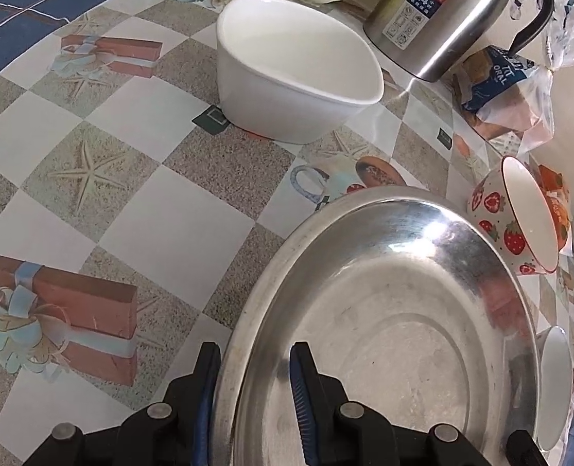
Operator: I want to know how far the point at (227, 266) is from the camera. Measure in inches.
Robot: about 6.6 inches
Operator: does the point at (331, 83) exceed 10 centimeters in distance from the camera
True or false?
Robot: true
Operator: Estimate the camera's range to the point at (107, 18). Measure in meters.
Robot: about 0.210 meters
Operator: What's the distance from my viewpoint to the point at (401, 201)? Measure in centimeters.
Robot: about 15.2 centimeters
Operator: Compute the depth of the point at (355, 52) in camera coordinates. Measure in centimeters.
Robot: about 20.7 centimeters
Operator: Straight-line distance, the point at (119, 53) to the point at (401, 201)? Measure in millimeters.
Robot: about 232 millimeters
